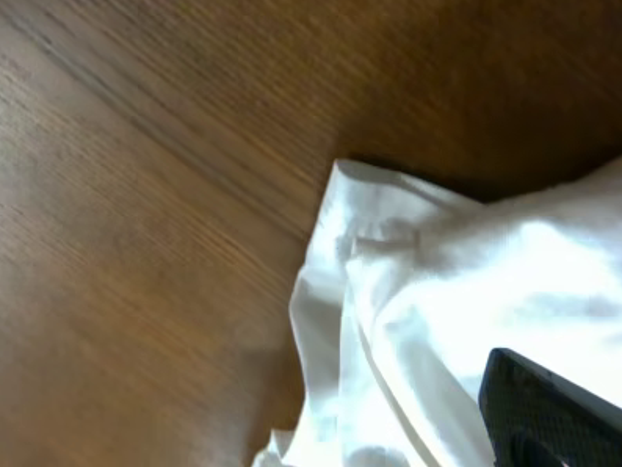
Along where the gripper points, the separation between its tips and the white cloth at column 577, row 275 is four centimetres.
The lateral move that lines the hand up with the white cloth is nine centimetres to the right.
